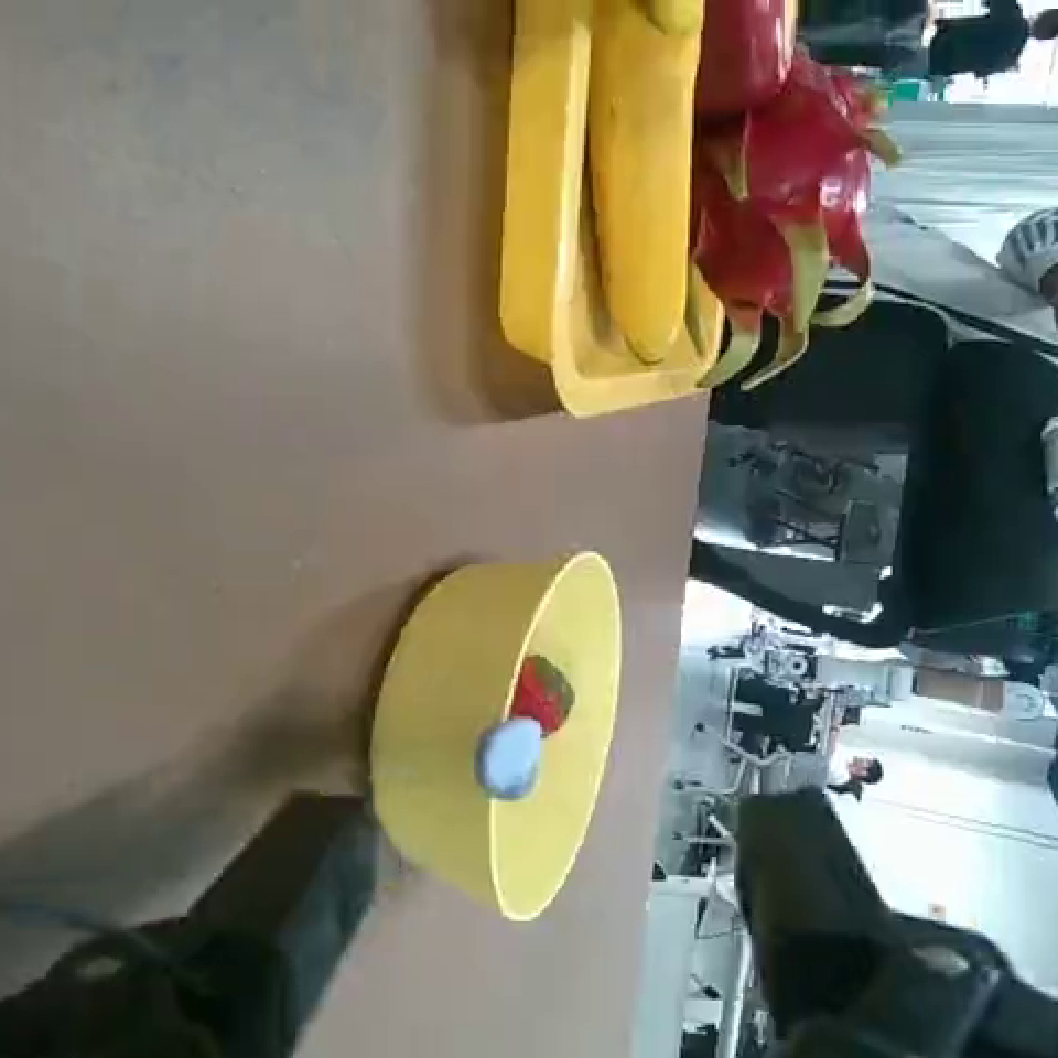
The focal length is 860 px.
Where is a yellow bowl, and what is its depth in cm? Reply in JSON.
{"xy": [490, 616], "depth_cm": 24.6}
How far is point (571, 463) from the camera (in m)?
0.388
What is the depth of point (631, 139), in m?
0.308
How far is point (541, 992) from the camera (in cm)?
46.7
